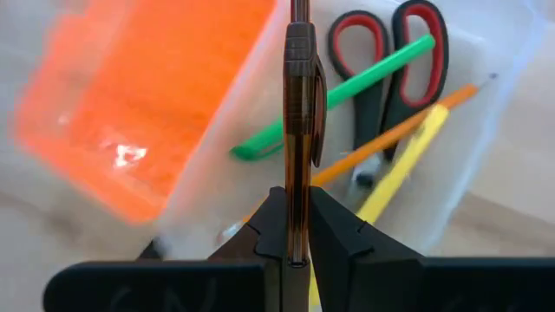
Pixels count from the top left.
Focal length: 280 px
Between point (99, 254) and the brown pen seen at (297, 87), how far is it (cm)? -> roughly 21.2 centimeters
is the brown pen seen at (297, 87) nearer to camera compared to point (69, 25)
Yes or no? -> yes
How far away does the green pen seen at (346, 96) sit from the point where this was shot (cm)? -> Looks like 17.4 centimeters.
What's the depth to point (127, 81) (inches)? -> Point (127, 81) sits about 8.7 inches away.
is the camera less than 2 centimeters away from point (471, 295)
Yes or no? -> no
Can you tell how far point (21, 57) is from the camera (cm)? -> Maybe 24.4 centimeters.
